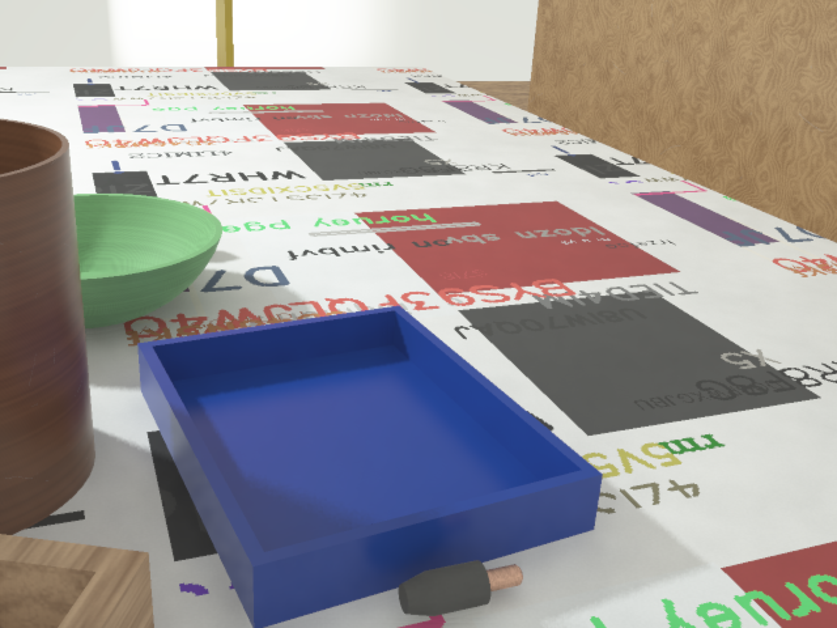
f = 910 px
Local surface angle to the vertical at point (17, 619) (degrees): 0°
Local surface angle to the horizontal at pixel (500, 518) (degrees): 90°
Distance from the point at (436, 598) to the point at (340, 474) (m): 0.066 m
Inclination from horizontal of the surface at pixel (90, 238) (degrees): 50°
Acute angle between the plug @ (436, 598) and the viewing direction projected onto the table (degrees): 68°
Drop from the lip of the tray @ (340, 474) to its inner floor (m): 0.015 m
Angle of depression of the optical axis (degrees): 23°
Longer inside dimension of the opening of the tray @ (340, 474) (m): 0.124 m
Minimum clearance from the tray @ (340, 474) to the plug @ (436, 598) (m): 0.005 m
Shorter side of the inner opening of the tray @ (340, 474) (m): 0.095 m
